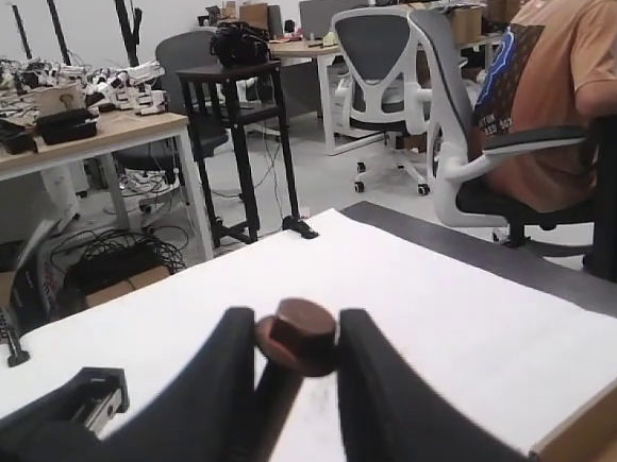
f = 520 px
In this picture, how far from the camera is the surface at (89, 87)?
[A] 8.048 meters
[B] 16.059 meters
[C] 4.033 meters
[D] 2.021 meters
[D]
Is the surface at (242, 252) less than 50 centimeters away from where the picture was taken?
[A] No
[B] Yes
[A]
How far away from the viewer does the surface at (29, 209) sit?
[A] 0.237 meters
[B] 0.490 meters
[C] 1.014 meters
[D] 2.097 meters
[D]
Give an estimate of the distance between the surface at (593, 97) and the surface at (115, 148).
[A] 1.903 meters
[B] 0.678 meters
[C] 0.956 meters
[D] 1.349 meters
[D]
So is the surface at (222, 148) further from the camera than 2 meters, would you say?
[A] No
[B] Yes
[B]
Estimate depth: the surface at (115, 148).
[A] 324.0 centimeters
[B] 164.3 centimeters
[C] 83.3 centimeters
[B]
